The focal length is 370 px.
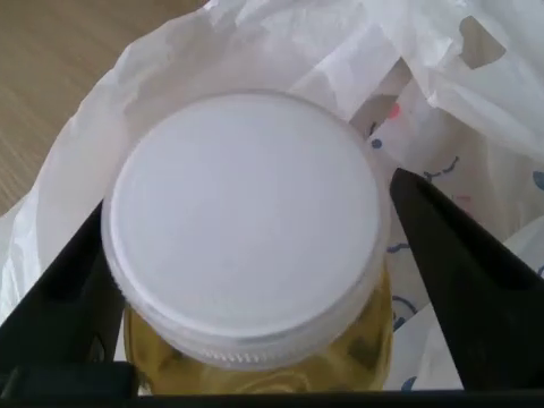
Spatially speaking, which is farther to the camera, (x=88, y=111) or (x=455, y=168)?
(x=455, y=168)

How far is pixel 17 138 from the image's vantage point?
26.0cm

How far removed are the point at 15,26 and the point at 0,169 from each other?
17.4 centimetres

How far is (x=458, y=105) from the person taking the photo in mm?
200

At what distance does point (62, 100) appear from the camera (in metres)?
0.282

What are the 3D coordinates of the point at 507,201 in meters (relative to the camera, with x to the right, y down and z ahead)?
(0.123, -0.002, 0.207)

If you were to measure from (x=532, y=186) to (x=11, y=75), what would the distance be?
37.7cm

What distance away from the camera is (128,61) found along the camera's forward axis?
21.0 centimetres

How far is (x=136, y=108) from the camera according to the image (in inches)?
8.35

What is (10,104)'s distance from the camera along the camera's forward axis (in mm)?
277

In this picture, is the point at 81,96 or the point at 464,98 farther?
the point at 81,96

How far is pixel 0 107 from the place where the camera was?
0.275 meters

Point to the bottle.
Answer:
[244,227]

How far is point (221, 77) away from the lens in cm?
24.2

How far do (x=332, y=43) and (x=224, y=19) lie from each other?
0.242ft

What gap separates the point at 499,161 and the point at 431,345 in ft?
0.344

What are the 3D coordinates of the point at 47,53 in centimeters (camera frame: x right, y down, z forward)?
(-20.0, -13.4, 30.9)

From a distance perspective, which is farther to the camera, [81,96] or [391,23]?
[81,96]
